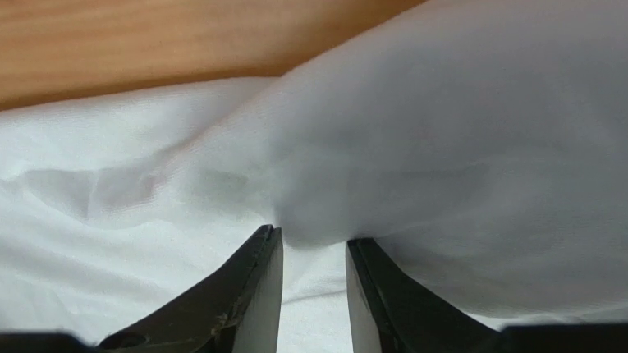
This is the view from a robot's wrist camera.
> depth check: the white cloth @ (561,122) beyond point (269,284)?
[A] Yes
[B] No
B
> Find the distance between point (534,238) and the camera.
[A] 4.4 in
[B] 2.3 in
A
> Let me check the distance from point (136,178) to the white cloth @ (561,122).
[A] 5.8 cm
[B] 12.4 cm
B
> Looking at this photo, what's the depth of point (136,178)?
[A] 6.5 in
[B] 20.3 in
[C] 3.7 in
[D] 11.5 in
A
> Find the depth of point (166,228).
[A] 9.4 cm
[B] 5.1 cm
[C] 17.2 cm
C
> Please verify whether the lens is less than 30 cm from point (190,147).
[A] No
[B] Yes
B
